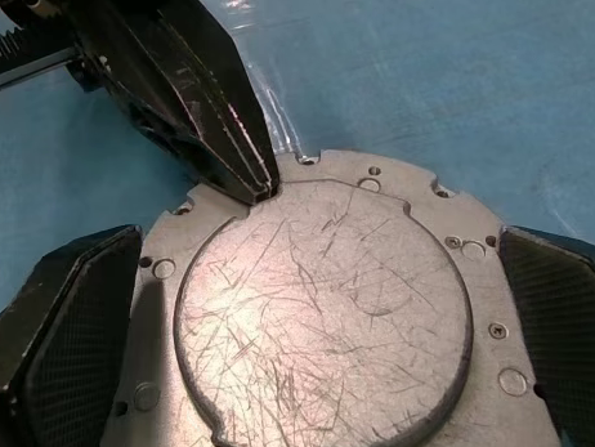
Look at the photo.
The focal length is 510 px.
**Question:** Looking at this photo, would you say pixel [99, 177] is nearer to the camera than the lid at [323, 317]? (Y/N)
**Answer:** N

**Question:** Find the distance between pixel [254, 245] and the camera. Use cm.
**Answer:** 10.1

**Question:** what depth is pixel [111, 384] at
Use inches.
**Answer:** 3.3

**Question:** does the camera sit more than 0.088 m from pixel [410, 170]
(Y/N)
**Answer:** Y

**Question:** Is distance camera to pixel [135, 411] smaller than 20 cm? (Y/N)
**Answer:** Y

